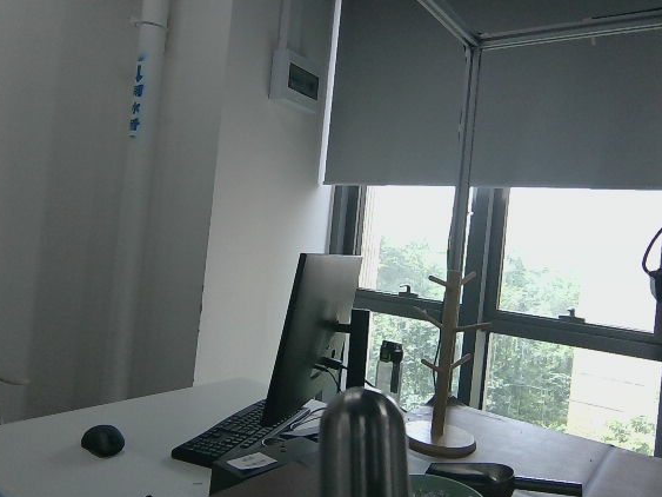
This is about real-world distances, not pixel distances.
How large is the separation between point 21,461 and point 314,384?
576 mm

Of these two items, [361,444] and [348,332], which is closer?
[361,444]

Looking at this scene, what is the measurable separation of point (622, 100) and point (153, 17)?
2063 millimetres

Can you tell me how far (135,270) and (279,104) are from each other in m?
1.05

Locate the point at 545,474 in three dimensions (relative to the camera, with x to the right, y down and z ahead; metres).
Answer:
(0.374, 0.394, 0.966)

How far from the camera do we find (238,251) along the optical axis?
2.51 metres

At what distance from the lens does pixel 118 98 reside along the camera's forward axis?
2.60 metres

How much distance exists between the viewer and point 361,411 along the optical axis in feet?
0.49

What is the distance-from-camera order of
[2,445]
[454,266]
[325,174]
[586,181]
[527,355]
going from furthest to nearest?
[325,174] > [527,355] > [586,181] > [454,266] > [2,445]

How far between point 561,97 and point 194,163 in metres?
1.62

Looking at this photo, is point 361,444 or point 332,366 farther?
point 332,366

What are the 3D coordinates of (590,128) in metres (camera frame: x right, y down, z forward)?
(1.097, -0.505, 2.312)

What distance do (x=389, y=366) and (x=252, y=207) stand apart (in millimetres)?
1345

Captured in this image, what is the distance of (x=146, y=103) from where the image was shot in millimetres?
2450

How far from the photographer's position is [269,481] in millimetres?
840

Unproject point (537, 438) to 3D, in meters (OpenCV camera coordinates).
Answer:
(0.432, 0.397, 1.154)

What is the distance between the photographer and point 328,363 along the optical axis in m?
1.23

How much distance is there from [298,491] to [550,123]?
2.08m

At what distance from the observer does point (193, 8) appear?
8.004 feet

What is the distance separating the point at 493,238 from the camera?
2.75m

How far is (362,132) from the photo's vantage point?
2888mm

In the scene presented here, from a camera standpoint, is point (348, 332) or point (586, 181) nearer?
point (348, 332)

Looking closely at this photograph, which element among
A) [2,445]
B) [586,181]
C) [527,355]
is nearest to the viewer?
[2,445]
